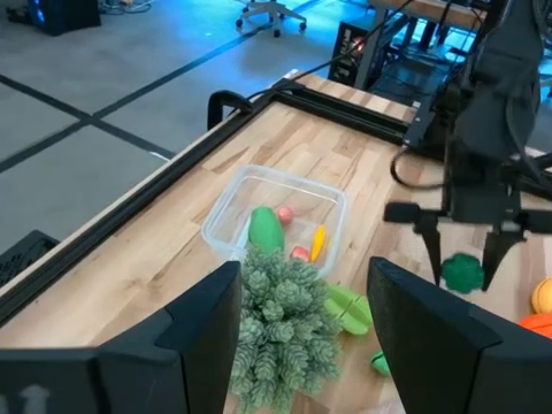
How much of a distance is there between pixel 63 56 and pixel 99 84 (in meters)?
0.536

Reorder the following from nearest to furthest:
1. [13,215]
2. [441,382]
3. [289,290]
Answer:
[441,382], [289,290], [13,215]

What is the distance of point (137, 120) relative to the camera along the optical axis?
2.262 meters

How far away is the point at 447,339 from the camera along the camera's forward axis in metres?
0.065

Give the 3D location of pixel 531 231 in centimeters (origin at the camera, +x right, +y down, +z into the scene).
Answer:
(28.1, 2.7, 41.2)

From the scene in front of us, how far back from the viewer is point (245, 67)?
2.972 m

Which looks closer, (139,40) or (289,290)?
(289,290)

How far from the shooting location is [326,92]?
2.993ft

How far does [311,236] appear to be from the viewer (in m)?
0.568

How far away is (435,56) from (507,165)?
9.960 feet

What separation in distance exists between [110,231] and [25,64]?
2792mm

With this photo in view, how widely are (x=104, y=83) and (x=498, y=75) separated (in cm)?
265.9

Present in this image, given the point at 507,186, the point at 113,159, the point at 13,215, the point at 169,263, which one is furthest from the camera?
the point at 113,159

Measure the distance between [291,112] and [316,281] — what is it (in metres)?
0.547

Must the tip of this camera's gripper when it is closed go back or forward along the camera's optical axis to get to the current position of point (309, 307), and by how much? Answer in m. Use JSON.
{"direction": "forward", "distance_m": 0.237}

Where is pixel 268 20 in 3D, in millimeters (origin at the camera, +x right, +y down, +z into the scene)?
(-78, -1880, 3748)

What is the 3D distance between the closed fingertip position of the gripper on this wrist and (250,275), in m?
0.237

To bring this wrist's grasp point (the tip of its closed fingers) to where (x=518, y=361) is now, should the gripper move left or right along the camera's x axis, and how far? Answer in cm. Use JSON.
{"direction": "right", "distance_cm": 2.5}

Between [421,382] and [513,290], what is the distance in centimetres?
56.9

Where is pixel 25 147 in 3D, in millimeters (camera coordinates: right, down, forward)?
(-1333, -316, 1943)

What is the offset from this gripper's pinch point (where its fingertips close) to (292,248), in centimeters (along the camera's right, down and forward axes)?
(1.6, 4.0, 42.4)

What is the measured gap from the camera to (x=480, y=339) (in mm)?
60

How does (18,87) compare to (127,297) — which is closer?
(127,297)

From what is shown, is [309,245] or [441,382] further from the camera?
[309,245]

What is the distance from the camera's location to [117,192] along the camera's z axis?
1.790m

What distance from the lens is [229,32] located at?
136.00 inches

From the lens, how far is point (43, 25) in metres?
2.970
